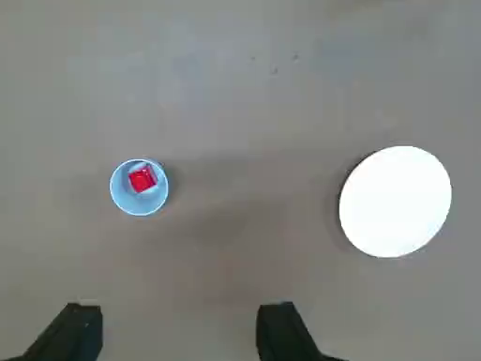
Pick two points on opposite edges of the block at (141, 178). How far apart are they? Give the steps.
Real span ~ 3.4 cm
Endpoints: (130, 184), (153, 174)
Apparent span = sqrt((153 - 130)**2 + (184 - 174)**2) = 25 px
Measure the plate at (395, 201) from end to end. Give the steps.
Real span ~ 18.4 cm
Endpoints: (395, 146), (395, 257)
Apparent span = 257 - 146 = 111 px
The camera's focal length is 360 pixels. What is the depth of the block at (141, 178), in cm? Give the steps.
Depth = focal length * real span / apparent span = 360 * 3.4 / 25 = 49.0 cm
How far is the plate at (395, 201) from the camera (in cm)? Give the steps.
Depth = focal length * real span / apparent span = 360 * 18.4 / 111 = 59.7 cm
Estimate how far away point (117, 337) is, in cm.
62.3
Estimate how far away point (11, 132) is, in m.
0.532
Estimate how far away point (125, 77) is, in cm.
52.3
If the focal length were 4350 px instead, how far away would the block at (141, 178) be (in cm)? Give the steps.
Depth = focal length * real span / apparent span = 4350 * 3.4 / 25 = 591.6 cm
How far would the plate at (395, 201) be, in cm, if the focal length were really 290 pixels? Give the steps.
Depth = focal length * real span / apparent span = 290 * 18.4 / 111 = 48.1 cm
